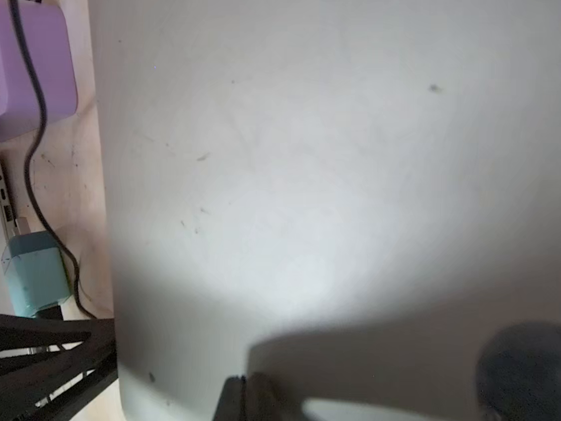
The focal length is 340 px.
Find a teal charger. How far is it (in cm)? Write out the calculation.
Position in the image: (35, 275)
Endpoints: (23, 234), (44, 309)
Apparent size = sqrt((44 - 23)**2 + (309 - 234)**2) = 78 px
True size ~ 4.7 cm
Depth = focal length * true size / apparent size = 340 * 4.7 / 78 = 20.5 cm
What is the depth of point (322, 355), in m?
0.08
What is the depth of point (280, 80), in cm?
7.4
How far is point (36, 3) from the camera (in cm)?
15.9
